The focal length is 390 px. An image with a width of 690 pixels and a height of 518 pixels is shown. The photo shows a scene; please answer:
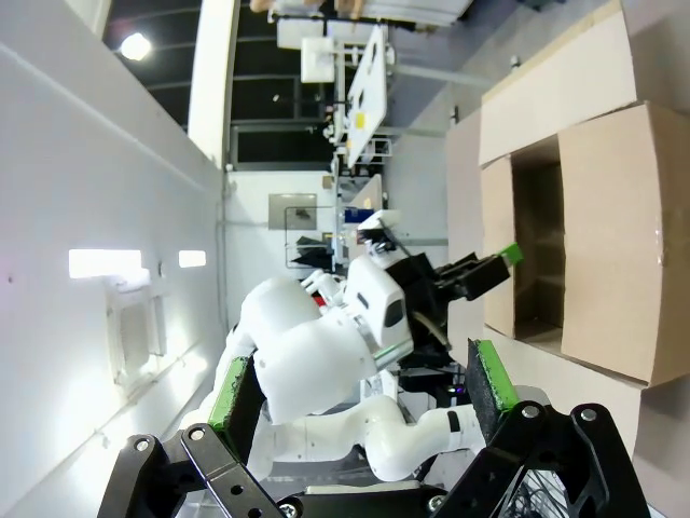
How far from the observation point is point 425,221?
355.5 cm

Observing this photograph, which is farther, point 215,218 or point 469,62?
point 215,218

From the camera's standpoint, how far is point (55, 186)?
1.59 m

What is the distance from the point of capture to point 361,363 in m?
0.39

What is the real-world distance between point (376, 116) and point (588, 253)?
1678 mm

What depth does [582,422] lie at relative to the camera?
89 mm

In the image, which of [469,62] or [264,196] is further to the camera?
[264,196]

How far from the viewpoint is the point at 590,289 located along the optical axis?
344 mm

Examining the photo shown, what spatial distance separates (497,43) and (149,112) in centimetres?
263.0

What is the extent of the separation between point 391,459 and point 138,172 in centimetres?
279.0

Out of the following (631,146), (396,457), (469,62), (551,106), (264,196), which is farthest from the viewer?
(264,196)

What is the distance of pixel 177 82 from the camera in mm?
4631

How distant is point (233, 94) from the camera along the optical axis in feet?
17.29

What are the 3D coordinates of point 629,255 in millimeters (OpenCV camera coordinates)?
(253, -11, 287)

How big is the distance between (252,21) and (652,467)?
6467 mm

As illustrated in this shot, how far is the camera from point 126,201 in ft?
8.13

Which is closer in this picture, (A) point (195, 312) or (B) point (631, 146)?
(B) point (631, 146)

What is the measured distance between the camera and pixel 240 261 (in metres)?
5.61

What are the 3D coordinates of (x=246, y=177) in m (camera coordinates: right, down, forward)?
(-1.458, -1.326, 5.553)

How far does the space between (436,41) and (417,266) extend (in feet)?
11.03

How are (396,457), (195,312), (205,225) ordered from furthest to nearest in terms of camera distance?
(205,225)
(195,312)
(396,457)

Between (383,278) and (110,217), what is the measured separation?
244.6cm

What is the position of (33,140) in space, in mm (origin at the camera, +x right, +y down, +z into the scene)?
(-1462, -596, 1359)
